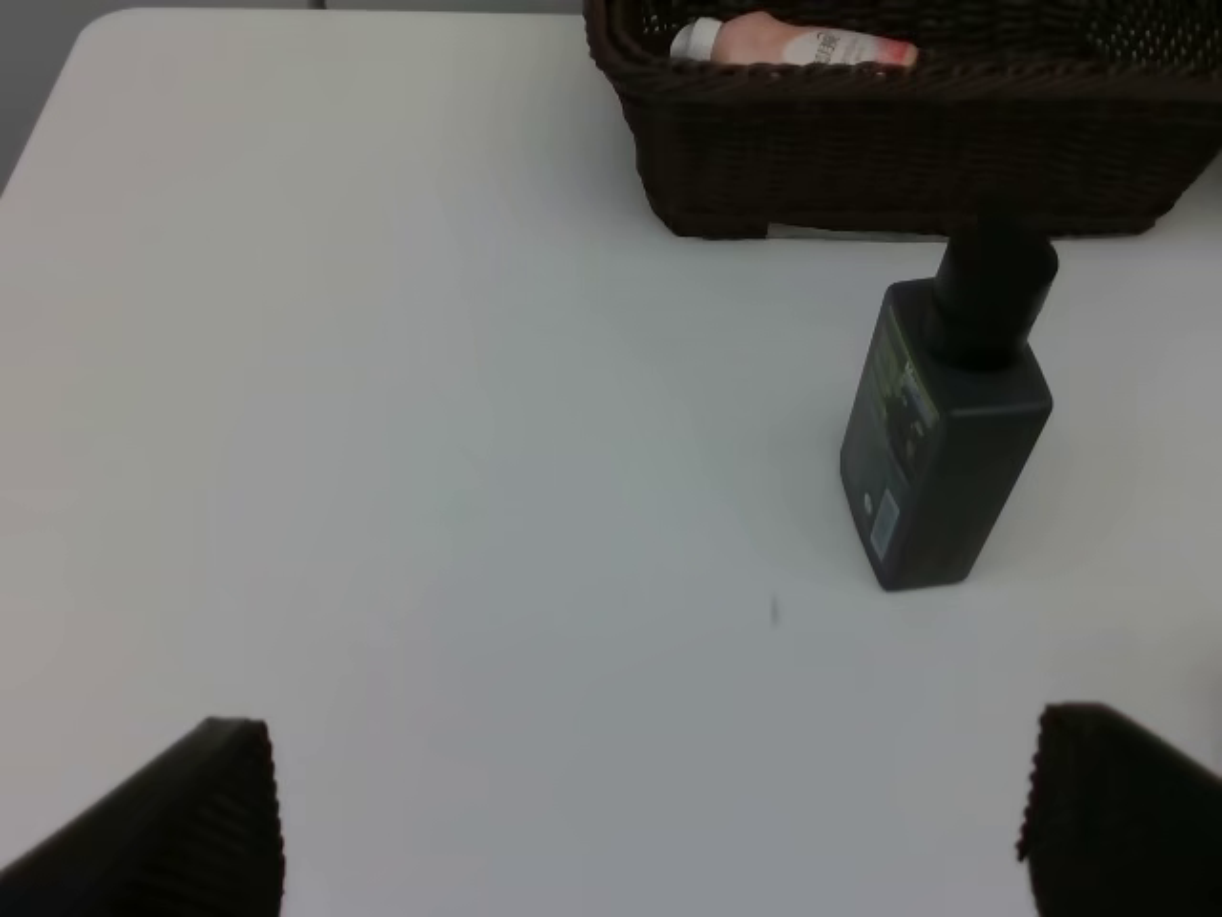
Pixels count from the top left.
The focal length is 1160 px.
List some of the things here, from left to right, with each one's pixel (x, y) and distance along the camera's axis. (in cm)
pink bottle: [760, 37]; 54.7 cm
black bottle: [953, 400]; 35.7 cm
dark brown wicker basket: [1093, 117]; 46.7 cm

